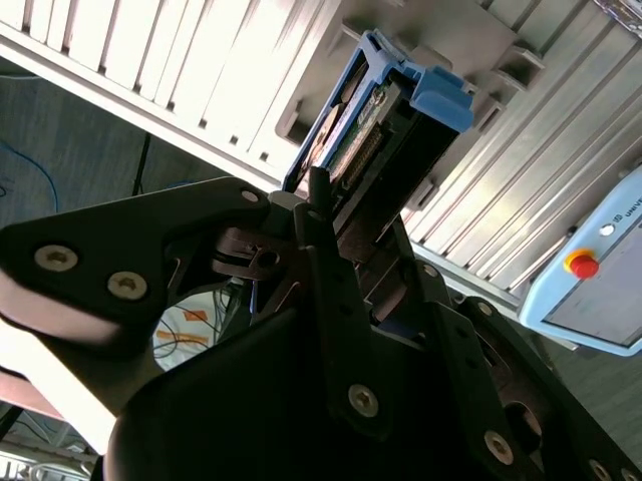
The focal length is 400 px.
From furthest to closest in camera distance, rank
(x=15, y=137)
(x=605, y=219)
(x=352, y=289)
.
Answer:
1. (x=15, y=137)
2. (x=605, y=219)
3. (x=352, y=289)

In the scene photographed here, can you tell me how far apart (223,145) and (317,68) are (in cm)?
14.5

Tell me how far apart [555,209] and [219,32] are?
451 millimetres

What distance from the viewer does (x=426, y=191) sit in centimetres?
46.3

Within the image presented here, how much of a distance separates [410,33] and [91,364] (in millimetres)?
420

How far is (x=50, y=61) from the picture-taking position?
0.435 metres

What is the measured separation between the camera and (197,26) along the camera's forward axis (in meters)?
0.405

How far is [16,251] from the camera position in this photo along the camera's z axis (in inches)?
2.63

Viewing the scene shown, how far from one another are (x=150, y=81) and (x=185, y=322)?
1.304 metres

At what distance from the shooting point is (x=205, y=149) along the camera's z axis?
0.478 metres

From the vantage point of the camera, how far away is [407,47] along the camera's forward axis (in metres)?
0.403

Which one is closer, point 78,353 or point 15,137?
point 78,353

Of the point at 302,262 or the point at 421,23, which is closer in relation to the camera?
the point at 302,262

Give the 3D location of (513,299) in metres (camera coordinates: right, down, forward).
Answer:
(0.287, 0.090, 0.585)

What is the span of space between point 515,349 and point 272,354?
7.1cm

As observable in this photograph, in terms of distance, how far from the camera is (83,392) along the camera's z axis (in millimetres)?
65

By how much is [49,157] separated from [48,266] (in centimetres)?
163.4

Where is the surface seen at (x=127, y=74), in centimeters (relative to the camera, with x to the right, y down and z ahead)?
(-21.2, -18.1, 43.4)

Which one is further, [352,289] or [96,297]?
[352,289]

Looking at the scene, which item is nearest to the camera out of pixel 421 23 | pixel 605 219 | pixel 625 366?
pixel 421 23

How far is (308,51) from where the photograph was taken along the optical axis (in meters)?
0.414

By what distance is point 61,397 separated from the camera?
2.72 inches

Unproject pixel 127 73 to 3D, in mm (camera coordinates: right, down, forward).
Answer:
(-211, -182, 434)
